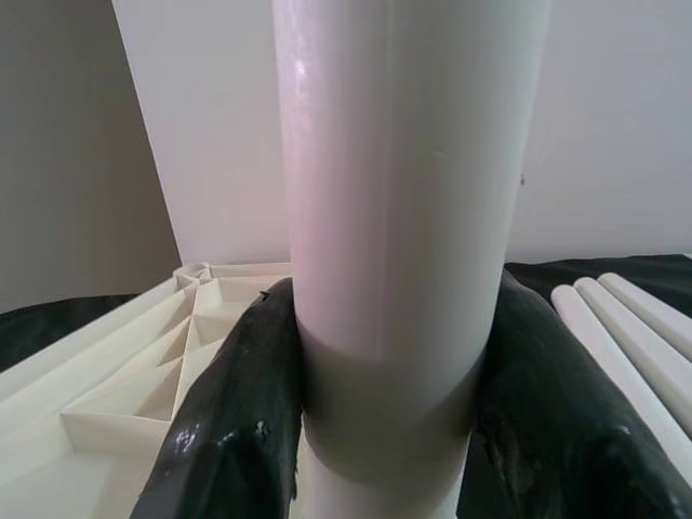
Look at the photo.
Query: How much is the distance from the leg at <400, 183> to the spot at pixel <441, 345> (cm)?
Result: 2.4 cm
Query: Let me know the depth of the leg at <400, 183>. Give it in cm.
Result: 5.6 cm
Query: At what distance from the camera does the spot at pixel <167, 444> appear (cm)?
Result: 6.0 cm
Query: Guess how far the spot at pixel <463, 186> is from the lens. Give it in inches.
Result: 2.2 in
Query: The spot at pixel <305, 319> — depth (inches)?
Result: 2.7 in
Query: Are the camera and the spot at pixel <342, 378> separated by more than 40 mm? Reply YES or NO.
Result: YES
